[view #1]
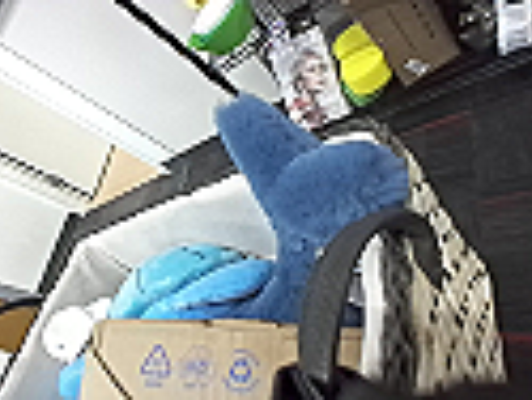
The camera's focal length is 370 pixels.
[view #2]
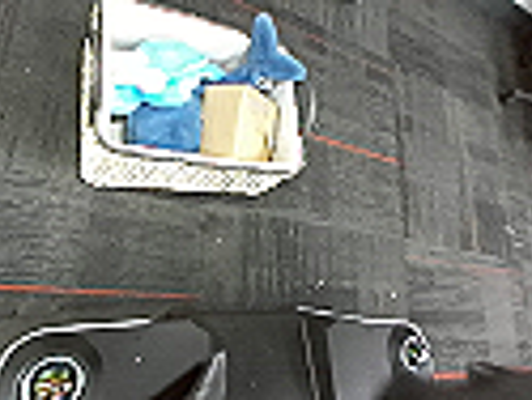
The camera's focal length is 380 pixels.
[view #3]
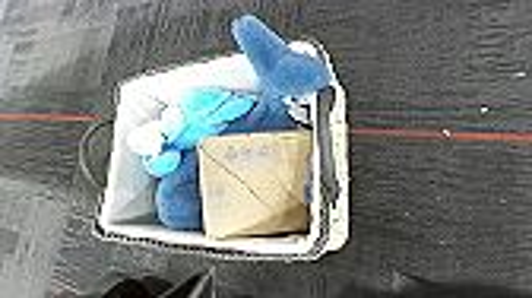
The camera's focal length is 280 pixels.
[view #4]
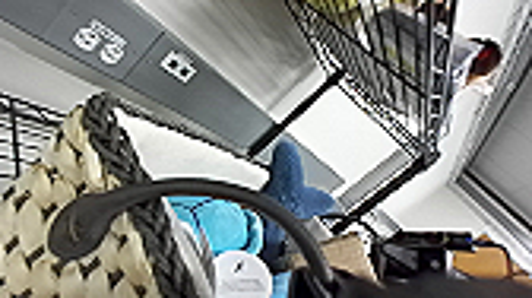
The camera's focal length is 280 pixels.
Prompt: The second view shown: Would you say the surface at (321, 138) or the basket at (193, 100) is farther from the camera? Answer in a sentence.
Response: It's the surface at (321, 138).

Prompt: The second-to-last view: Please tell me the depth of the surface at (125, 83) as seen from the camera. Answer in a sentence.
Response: I'd estimate 0.52 m.

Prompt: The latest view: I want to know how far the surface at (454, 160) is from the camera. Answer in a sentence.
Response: I'd estimate 3.17 m.

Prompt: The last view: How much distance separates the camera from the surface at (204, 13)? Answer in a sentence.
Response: The surface at (204, 13) sits about 0.54 m away.

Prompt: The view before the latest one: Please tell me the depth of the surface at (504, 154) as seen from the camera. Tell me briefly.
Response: Somewhere near 0.40 m.

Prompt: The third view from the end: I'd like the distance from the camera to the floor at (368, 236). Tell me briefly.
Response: Depth: 1.07 m.

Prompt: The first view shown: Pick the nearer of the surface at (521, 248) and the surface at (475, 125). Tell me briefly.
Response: The surface at (521, 248).

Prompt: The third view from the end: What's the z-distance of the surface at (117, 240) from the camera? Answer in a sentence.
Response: That's 0.72 m.

